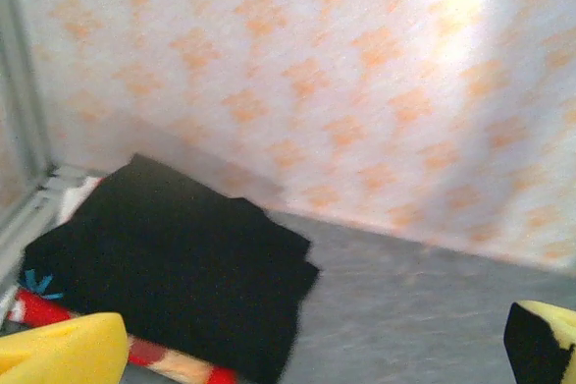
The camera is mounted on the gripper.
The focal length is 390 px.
> For horizontal centring in the photo, must the black tee @ column 177, row 266 travel left or right?
right
> From the camera's viewpoint, is the red tee @ column 186, row 368 to the left of the gripper? Write 1 for yes and 0 for no.
1
> in the picture, is the red tee @ column 186, row 368 down or up relative to the black tee @ column 177, row 266?
down
